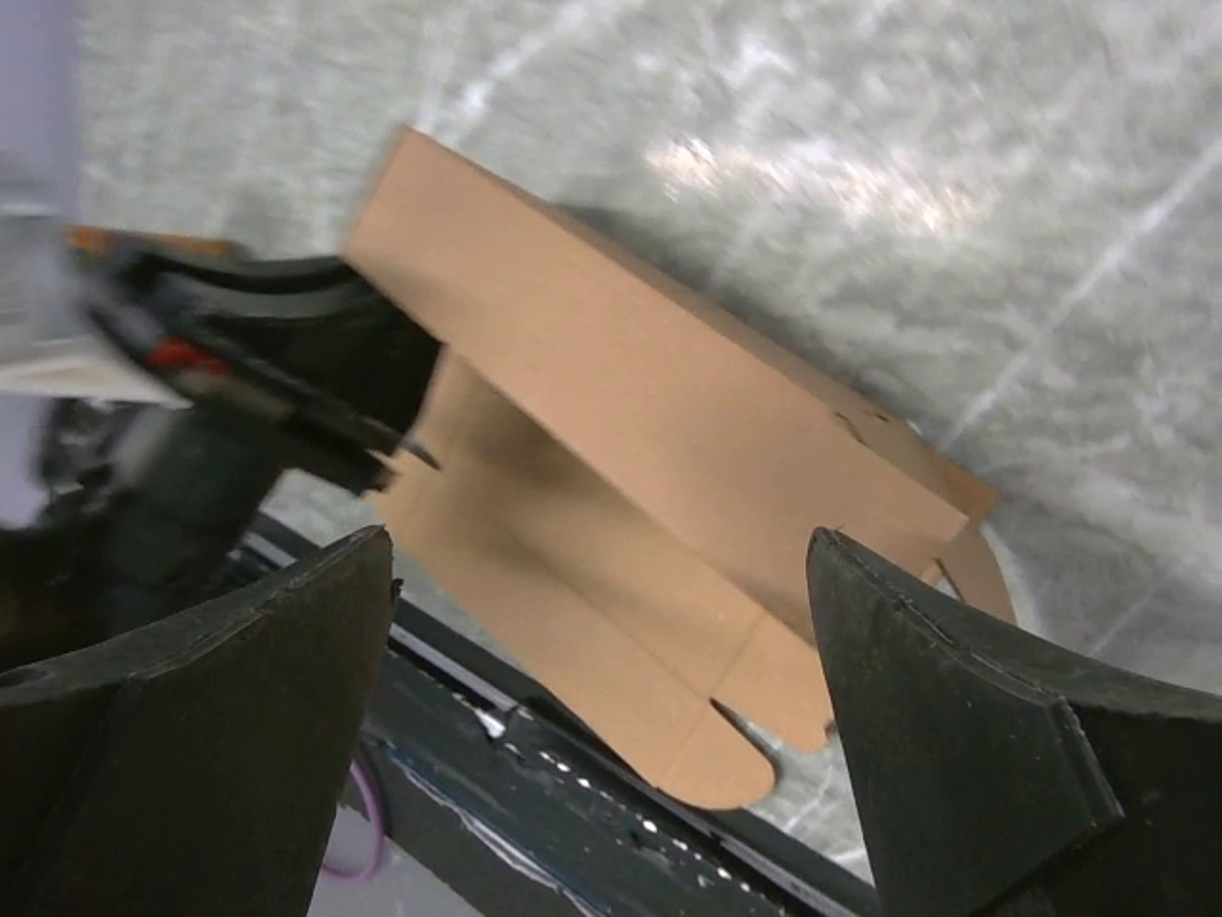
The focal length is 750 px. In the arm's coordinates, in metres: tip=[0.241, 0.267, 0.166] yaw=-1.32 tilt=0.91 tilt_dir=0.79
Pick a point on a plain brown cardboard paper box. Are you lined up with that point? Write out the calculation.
Plain brown cardboard paper box: at (646, 463)
Where the gripper would land if lowered vertically: (727, 500)
Error right in the image ≈ -0.023 m
Error up in the image ≈ 0.008 m
Image right, in the arm's axes = (cos(yaw), sin(yaw)) = (cos(-1.32), sin(-1.32)) = (0.248, -0.969)
Image up, in the arm's axes = (-sin(yaw), cos(yaw)) = (0.969, 0.248)
Move = error right · image right + error up · image up = -0.023 · (0.248, -0.969) + 0.008 · (0.969, 0.248) = (0.002, 0.024) m
New position = tip + move = (0.241, 0.267) + (0.002, 0.024) = (0.243, 0.291) m
Distance to move = √(0.002² + 0.024²) = 0.024 m
Lined up (within 0.02 m)? 0.024 ≥ 0.02, so no
